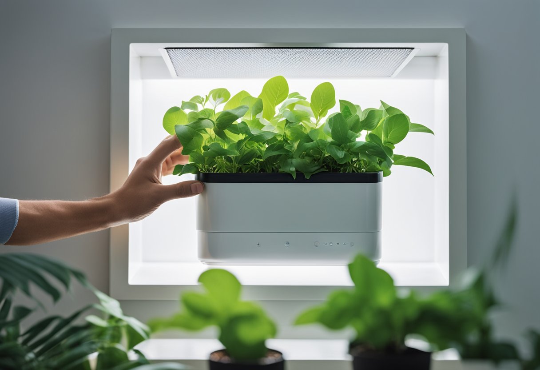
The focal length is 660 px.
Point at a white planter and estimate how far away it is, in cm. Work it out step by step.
Position in the image: (289, 218)
Opposite edges: (196, 221), (381, 216)
Span in the image = sqrt((381 - 196)^2 + (221 - 216)^2) = 185 px
Real span: about 29.6 cm
Distance from the camera = focal length * real span / span in the image = 660 * 29.6 / 185 = 105.6 cm
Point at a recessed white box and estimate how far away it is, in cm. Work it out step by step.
Position in the image: (405, 191)
Opposite edges: (113, 164), (464, 156)
Span in the image = sqrt((464 - 113)^2 + (164 - 156)^2) = 351 px
Real span: about 64.5 cm
Distance from the camera = focal length * real span / span in the image = 660 * 64.5 / 351 = 121.3 cm
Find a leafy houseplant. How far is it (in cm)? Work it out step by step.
Position in the image: (288, 173)
Opposite edges: (176, 166), (430, 170)
Span in the image = sqrt((430 - 176)^2 + (170 - 166)^2) = 254 px
Real span: about 40.5 cm
Distance from the camera = focal length * real span / span in the image = 660 * 40.5 / 254 = 105.2 cm
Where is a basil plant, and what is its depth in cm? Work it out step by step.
Position in the image: (288, 132)
Opposite edges: (163, 125), (430, 132)
Span in the image = sqrt((430 - 163)^2 + (132 - 125)^2) = 267 px
Real span: about 41.8 cm
Distance from the camera = focal length * real span / span in the image = 660 * 41.8 / 267 = 103.3 cm
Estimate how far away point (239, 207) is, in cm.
105.2
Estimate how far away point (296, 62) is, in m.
1.186
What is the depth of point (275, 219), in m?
1.053
